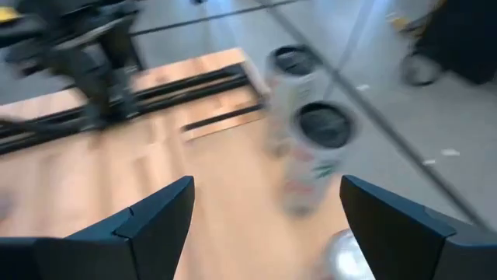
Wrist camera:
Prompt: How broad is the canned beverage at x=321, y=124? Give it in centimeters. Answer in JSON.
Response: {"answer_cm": 4.9}

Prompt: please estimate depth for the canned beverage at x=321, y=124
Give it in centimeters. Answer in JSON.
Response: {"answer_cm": 22.8}

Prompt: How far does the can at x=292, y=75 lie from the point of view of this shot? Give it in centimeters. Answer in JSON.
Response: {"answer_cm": 27.2}

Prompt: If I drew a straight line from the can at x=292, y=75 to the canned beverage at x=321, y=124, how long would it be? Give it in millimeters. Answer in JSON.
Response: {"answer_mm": 73}

